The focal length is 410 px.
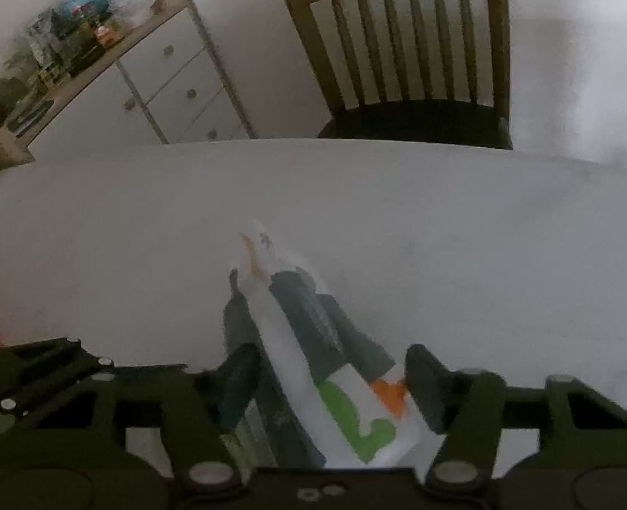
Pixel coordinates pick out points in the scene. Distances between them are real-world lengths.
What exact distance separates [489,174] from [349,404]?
18.3 centimetres

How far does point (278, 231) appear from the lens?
0.861ft

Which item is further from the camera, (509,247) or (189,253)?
(189,253)

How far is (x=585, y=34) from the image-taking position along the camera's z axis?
64.9cm

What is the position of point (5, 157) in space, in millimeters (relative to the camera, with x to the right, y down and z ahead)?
(-580, -181, 605)

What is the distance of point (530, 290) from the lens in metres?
0.183

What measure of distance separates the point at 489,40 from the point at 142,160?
68.7 cm

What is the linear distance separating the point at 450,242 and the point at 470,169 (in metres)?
0.060

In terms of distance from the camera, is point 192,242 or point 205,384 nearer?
point 205,384

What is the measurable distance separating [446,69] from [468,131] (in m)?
0.150

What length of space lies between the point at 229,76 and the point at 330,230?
3.244ft

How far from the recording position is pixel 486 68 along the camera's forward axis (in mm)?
742

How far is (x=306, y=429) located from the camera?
11.8 centimetres

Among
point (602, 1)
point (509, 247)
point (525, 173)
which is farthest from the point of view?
point (602, 1)

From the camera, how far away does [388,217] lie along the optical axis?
24.1 cm

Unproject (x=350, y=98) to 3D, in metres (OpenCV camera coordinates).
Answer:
(0.084, -0.365, 0.920)

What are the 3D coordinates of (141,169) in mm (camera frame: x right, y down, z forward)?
(-171, -84, 380)

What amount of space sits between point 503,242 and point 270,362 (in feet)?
0.477

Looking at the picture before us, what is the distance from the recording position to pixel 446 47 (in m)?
0.747

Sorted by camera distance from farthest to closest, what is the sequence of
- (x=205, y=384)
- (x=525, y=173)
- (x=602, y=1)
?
1. (x=602, y=1)
2. (x=525, y=173)
3. (x=205, y=384)

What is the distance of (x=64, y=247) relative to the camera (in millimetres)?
347

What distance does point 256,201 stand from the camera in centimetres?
28.8

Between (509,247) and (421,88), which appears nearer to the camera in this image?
(509,247)
